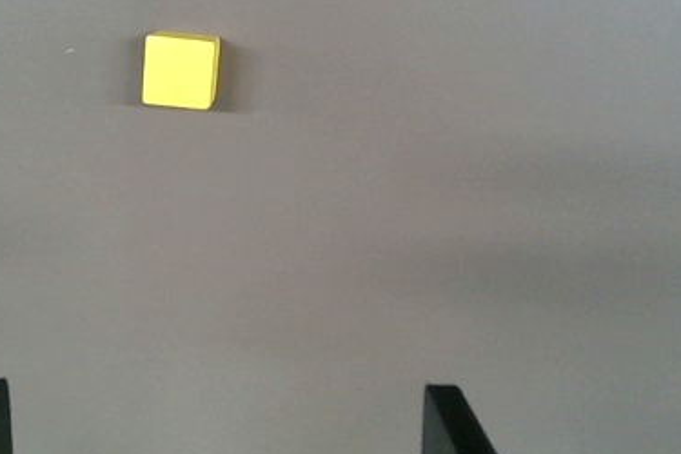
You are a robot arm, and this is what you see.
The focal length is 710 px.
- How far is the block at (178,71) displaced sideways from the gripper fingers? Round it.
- About 5 centimeters to the left.
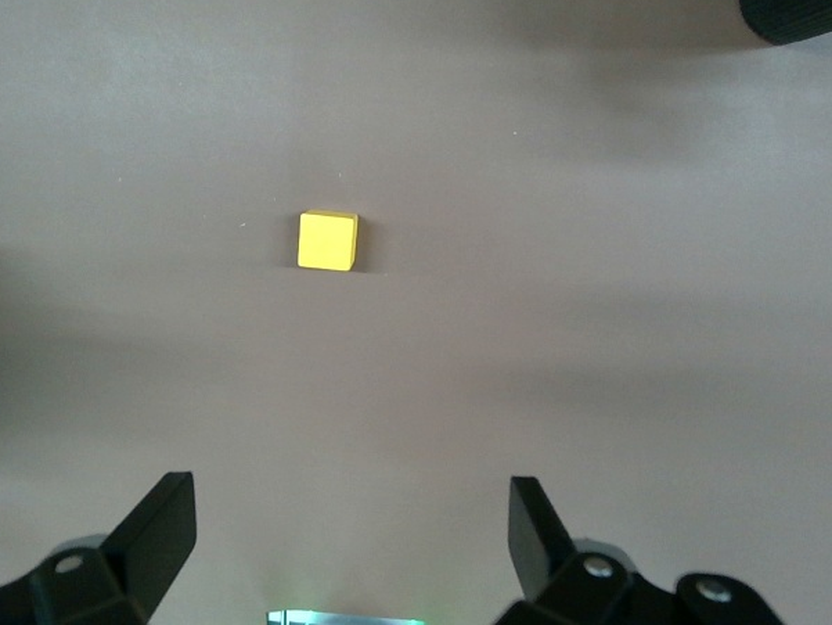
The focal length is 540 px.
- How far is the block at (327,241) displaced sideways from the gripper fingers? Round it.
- About 5 centimeters to the left.
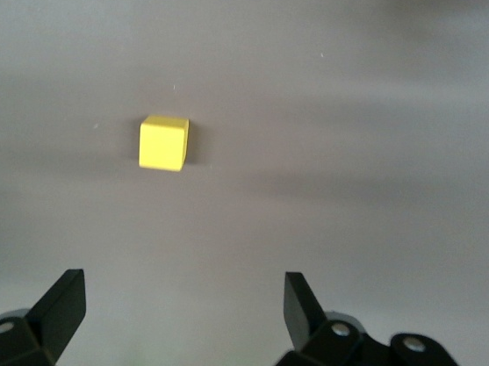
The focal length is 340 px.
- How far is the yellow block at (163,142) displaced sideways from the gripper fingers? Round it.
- About 4 centimeters to the left.
